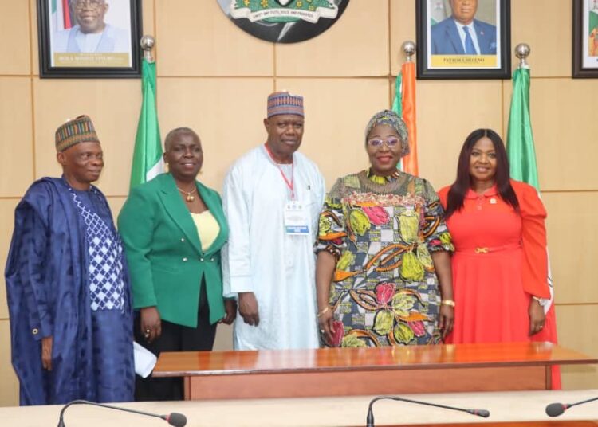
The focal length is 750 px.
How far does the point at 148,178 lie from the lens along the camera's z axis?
4.37 m

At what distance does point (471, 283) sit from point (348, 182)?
787 millimetres

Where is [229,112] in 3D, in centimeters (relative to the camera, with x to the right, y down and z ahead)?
(-44, -64, 472)

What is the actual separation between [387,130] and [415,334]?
967 millimetres

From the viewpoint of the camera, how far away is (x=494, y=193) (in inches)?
147

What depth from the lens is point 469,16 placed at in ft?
15.8

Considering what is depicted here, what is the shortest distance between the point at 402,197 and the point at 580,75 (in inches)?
82.9

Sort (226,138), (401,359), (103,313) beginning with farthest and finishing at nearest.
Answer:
(226,138)
(103,313)
(401,359)

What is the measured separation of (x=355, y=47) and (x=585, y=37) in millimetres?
1529

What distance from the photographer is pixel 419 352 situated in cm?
266

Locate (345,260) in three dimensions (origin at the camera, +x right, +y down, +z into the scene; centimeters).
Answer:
(22, 22, 352)

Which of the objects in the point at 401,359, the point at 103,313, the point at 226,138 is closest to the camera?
the point at 401,359

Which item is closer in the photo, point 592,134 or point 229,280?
point 229,280

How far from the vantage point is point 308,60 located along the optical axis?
475 centimetres

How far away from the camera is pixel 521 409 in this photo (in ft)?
7.09

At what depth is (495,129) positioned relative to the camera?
4.91 meters

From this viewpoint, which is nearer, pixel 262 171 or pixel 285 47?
pixel 262 171

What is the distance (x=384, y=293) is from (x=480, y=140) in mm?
933

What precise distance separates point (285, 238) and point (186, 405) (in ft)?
5.02

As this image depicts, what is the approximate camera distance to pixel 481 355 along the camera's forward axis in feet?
8.43

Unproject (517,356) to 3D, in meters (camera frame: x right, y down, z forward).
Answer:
(0.74, 0.48, 2.53)

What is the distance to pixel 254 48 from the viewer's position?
185 inches

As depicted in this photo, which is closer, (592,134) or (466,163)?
(466,163)
